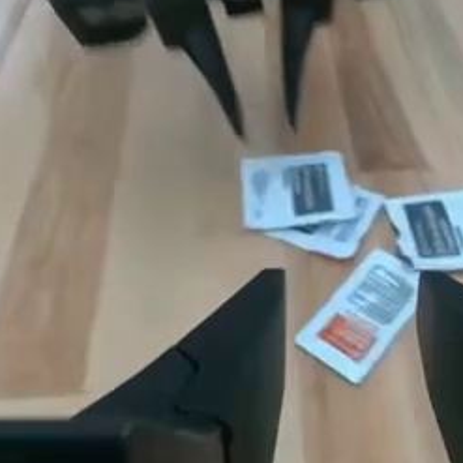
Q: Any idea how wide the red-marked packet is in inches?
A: 1.3 inches
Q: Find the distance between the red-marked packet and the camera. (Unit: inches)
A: 10.6 inches
